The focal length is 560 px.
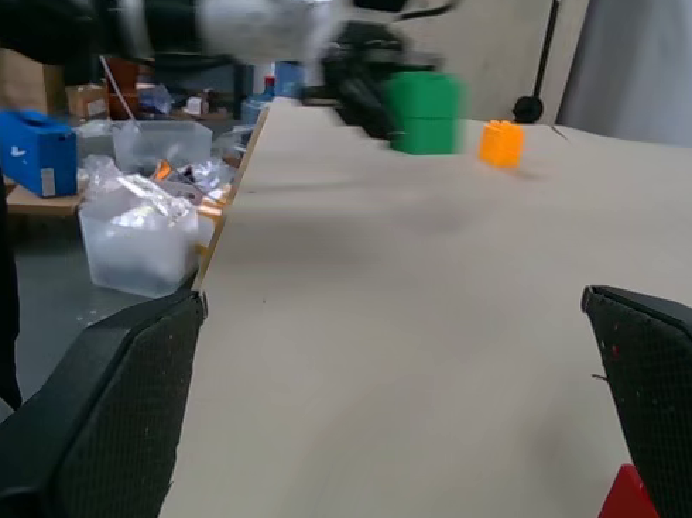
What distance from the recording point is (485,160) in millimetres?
590

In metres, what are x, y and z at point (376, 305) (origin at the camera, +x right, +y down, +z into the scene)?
(0.017, 0.025, 0.296)

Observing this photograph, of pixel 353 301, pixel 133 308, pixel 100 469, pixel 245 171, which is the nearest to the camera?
pixel 100 469

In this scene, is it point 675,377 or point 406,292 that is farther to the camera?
point 406,292

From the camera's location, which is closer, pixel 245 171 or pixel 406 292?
pixel 406 292

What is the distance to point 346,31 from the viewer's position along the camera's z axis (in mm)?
347

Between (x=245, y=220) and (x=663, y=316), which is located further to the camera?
(x=245, y=220)

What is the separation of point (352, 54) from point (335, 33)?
0.65 inches

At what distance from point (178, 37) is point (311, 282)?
19.1 centimetres

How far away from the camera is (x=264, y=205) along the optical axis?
405 millimetres

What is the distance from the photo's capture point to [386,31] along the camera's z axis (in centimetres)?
34.9

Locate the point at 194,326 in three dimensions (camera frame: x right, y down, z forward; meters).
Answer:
(-0.026, 0.012, 0.098)

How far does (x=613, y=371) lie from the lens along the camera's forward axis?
92 mm

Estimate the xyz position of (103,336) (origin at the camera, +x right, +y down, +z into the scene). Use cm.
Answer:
(-3.2, 1.0, 7.6)

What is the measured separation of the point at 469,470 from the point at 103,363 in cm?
16.0

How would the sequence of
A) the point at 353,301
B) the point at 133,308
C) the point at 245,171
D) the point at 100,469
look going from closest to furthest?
1. the point at 100,469
2. the point at 133,308
3. the point at 353,301
4. the point at 245,171

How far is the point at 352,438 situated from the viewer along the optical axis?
207mm

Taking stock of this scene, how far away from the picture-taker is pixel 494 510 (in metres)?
0.182

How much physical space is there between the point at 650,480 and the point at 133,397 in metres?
0.074

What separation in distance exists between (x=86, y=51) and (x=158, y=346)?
13.20 inches

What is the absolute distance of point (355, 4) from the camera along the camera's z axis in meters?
0.334

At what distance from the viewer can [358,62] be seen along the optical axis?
1.150 feet

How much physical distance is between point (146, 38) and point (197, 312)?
0.324 meters
